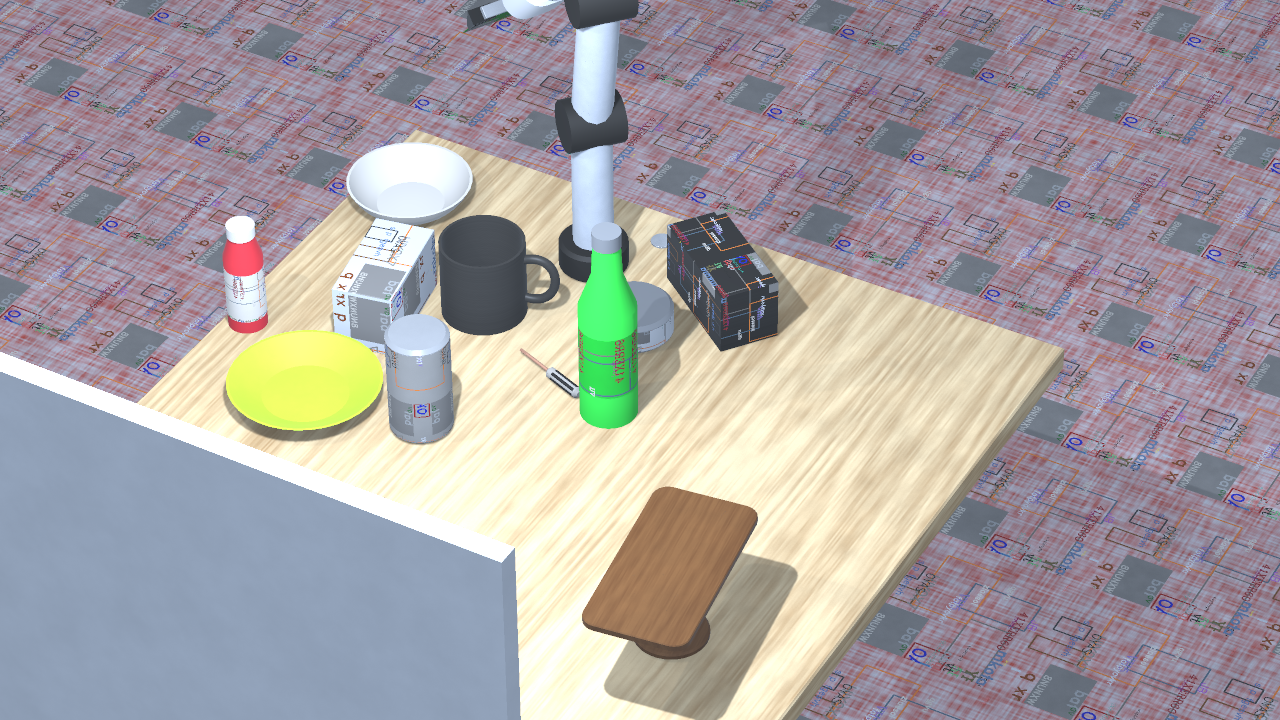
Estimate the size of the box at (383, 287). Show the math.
True size: about 14.2 cm
Opposite edges: (352, 337), (421, 227)
Size in the image = sqrt((421 - 352)^2 + (337 - 227)^2) = 130 px
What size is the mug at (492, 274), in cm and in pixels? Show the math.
True size: about 12.2 cm
Opposite edges: (440, 277), (557, 271)
Size in the image = sqrt((557 - 440)^2 + (277 - 271)^2) = 117 px
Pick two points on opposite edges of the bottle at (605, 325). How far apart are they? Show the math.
True size: about 5.9 cm
Opposite edges: (578, 325), (637, 325)
Size in the image = 637 - 578 = 59 px
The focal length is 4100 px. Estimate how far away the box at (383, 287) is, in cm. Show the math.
Depth = focal length * true size / size in the image = 4100 * 14.2 / 130 = 447.8 cm
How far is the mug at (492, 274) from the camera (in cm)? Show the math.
Depth = focal length * true size / size in the image = 4100 * 12.2 / 117 = 427.5 cm
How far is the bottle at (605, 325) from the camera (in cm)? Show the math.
Depth = focal length * true size / size in the image = 4100 * 5.9 / 59 = 410.0 cm
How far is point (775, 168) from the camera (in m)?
5.605
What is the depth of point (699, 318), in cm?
430.1
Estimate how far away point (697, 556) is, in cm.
388.9
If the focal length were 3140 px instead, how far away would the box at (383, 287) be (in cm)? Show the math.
Depth = focal length * true size / size in the image = 3140 * 14.2 / 130 = 343.0 cm
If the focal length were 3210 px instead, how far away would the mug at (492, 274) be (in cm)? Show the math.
Depth = focal length * true size / size in the image = 3210 * 12.2 / 117 = 334.7 cm
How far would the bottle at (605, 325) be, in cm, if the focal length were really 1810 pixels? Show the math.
Depth = focal length * true size / size in the image = 1810 * 5.9 / 59 = 181.0 cm
